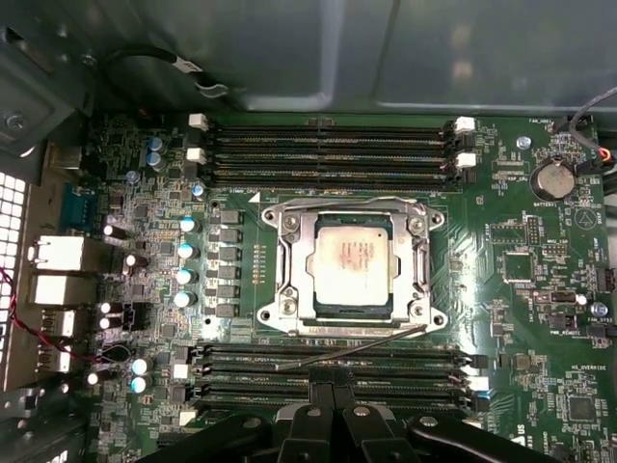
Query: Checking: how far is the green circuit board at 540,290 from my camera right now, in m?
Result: approx. 0.208 m
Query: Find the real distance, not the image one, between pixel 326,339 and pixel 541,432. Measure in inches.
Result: approx. 4.8 in
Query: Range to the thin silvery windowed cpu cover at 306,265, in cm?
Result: approx. 20.7 cm
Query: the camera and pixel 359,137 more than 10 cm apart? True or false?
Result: true
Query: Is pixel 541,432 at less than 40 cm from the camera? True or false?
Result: true
